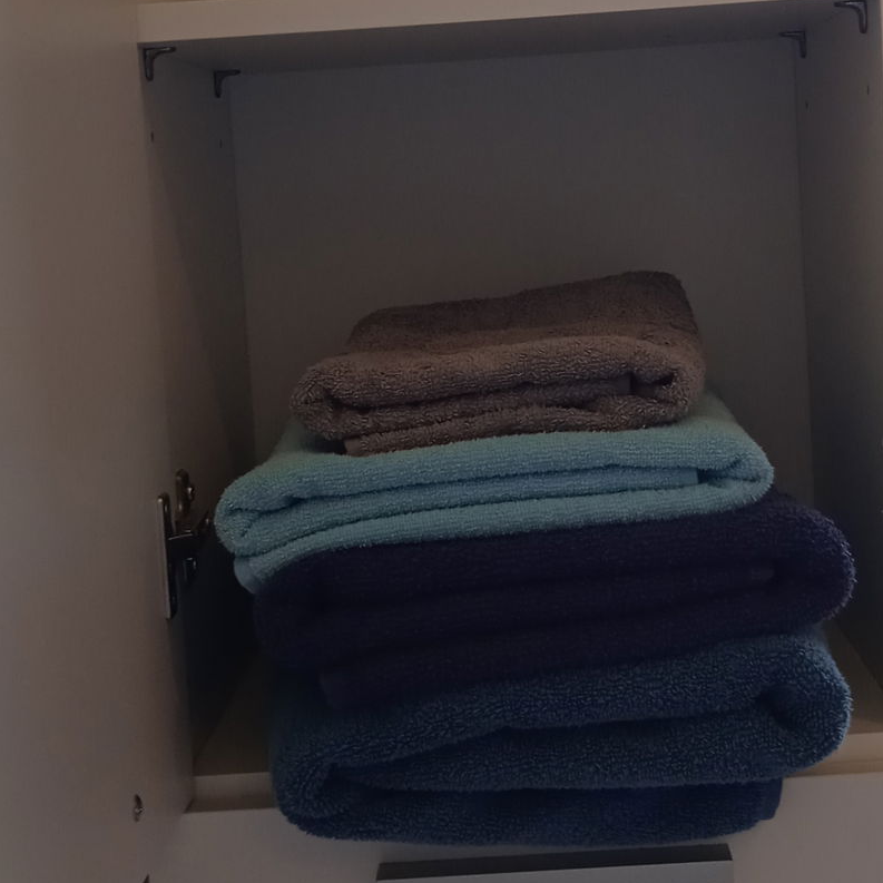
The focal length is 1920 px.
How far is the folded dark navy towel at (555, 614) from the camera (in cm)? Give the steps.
Endpoints: (260, 640), (853, 565)
True size ≈ 28.1 cm
Size in pixels = √((853 − 260)² + (640 − 565)²) = 598 px
Distance = focal length × true size / size in pixels = 1920 × 28.1 / 598 = 90.2 cm
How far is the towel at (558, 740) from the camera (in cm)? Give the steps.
Endpoints: (272, 791), (848, 725)
True size ≈ 27.4 cm
Size in pixels = √((848 − 272)² + (791 − 725)²) = 580 px
Distance = focal length × true size / size in pixels = 1920 × 27.4 / 580 = 90.7 cm
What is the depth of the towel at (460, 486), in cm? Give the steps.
Endpoints: (215, 531), (752, 436)
True size ≈ 25.3 cm
Size in pixels = √((752 − 215)² + (531 − 436)²) = 545 px
Distance = focal length × true size / size in pixels = 1920 × 25.3 / 545 = 89.1 cm
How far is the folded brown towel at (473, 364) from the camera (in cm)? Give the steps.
Endpoints: (295, 392), (700, 341)
True size ≈ 18.7 cm
Size in pixels = √((700 − 295)² + (392 − 341)²) = 408 px
Distance = focal length × true size / size in pixels = 1920 × 18.7 / 408 = 88.0 cm
